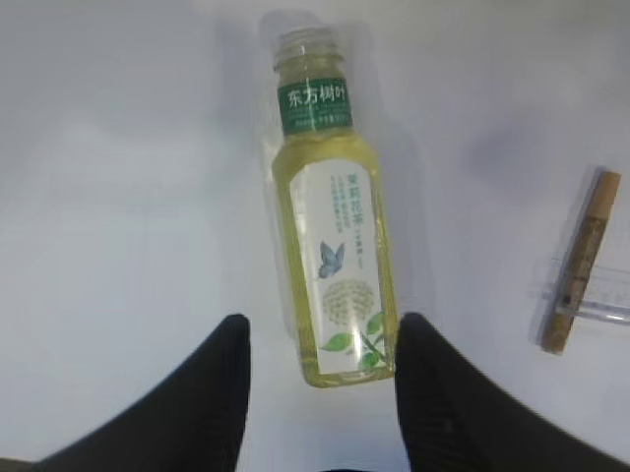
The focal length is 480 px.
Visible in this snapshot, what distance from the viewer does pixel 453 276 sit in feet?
1.086

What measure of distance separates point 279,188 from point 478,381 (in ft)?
0.634

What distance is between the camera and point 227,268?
1.041 ft

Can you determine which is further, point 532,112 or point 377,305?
point 532,112

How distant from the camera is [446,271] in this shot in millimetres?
330

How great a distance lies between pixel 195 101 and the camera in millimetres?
307

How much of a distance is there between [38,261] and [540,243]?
0.330 m

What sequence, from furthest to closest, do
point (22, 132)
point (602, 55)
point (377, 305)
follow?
point (602, 55)
point (22, 132)
point (377, 305)

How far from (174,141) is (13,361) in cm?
17.4

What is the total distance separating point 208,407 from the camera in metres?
0.080

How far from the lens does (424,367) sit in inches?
3.74

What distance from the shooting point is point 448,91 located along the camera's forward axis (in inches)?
12.63

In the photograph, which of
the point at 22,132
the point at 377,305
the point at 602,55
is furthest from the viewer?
the point at 602,55

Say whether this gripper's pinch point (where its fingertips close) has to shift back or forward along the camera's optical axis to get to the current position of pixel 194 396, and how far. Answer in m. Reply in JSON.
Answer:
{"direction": "back", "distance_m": 0.039}

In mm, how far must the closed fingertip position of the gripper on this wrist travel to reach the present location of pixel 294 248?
147

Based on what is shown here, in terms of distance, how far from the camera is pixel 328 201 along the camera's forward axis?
25.8 centimetres

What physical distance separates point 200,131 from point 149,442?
0.262 metres

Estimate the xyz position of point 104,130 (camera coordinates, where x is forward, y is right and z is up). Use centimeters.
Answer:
(30.4, -13.1, 5.6)

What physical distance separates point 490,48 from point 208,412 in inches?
12.24

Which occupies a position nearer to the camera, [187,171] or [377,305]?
[377,305]

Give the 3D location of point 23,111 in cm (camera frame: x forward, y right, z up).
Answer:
(29.9, -17.9, 6.6)

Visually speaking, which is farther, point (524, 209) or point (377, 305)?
point (524, 209)

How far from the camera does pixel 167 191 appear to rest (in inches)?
12.21

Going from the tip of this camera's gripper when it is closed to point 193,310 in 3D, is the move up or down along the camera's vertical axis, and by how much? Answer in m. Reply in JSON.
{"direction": "down", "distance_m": 0.027}

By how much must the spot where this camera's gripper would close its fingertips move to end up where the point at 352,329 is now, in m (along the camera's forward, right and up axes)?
(0.144, 0.018, -0.028)

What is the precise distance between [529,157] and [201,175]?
0.717 ft

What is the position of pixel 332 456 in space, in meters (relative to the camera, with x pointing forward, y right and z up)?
(0.335, 0.012, -0.163)
